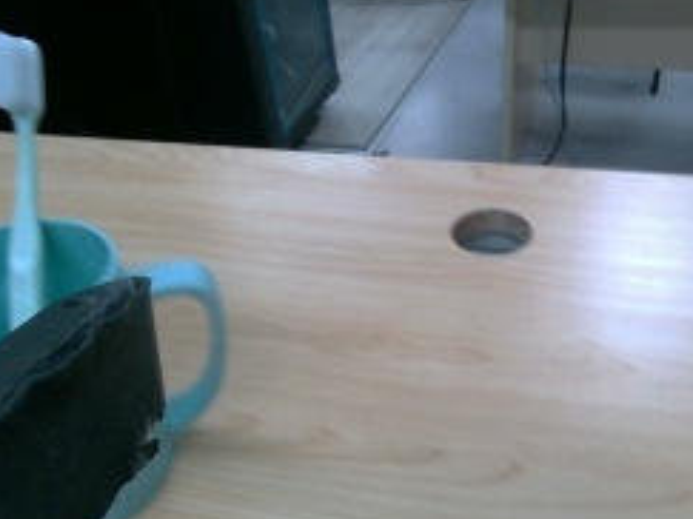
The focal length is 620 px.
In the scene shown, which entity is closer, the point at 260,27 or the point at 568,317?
the point at 568,317

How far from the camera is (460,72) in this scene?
223.9 centimetres

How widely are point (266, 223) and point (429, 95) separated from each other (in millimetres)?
1805

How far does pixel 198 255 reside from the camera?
39.4 cm

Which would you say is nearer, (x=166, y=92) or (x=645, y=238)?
(x=645, y=238)

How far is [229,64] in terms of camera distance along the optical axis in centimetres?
150.1

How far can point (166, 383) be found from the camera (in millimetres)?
311

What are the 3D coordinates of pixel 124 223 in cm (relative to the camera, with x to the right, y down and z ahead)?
(-14.8, -2.4, 43.6)

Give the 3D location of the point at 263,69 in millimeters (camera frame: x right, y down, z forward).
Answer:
(-199, -470, 1566)

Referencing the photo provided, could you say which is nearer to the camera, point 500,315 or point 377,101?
point 500,315

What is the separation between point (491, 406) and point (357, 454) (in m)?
0.063

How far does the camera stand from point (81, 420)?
0.233ft

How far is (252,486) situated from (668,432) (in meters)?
0.174

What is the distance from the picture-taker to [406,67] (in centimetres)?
232.8

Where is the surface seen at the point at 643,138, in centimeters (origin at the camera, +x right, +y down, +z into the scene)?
(85.5, -35.0, 170.3)

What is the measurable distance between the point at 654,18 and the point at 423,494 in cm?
129.4

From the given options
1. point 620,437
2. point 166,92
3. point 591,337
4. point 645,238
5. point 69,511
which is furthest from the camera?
point 166,92

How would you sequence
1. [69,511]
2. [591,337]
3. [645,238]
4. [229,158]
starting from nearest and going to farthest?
[69,511], [591,337], [645,238], [229,158]

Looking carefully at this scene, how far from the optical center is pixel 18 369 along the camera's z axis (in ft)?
0.216

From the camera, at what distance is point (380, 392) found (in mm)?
286

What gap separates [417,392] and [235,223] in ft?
0.626

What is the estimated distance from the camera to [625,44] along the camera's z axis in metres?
1.274

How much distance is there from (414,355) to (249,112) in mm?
1380
